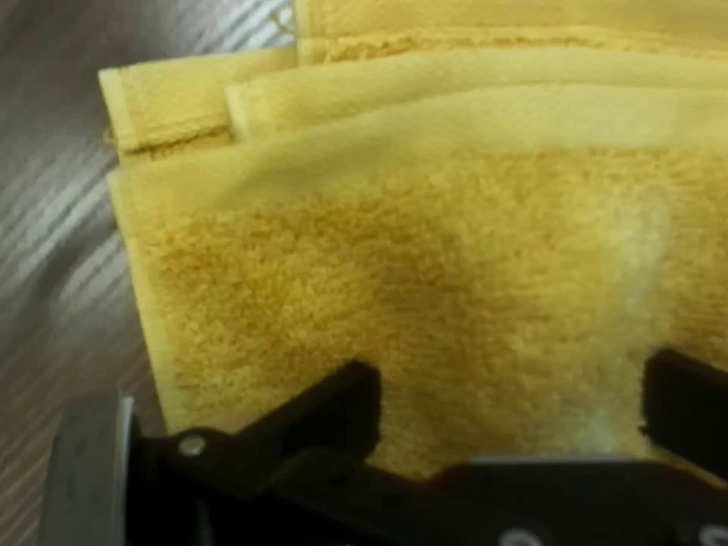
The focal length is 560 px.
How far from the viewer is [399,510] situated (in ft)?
0.249

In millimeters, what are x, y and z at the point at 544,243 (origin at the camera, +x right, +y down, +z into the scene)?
(43, -7, 129)

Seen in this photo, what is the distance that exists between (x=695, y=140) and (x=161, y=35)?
130mm

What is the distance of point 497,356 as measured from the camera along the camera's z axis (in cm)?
13.3

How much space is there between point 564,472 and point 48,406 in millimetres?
128

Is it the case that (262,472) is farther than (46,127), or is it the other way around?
(46,127)

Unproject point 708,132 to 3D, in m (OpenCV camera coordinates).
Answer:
(0.082, -0.034, 0.129)

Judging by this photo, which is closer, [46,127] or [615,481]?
[615,481]

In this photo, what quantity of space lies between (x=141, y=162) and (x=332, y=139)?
0.153ft

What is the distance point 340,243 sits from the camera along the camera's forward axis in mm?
136

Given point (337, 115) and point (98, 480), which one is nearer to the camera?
point (98, 480)

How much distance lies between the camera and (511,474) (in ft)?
0.288

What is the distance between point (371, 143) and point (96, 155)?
6.8 cm

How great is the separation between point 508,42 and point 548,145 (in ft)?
0.086

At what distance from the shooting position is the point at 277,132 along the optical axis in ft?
0.439

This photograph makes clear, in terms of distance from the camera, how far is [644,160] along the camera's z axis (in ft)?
0.426

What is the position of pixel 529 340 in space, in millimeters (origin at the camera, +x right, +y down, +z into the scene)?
(40, 16, 131)

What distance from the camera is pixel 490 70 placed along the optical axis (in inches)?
5.09

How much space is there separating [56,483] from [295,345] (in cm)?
6.1

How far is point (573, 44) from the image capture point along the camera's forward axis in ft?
0.425

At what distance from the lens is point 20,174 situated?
14.0 centimetres
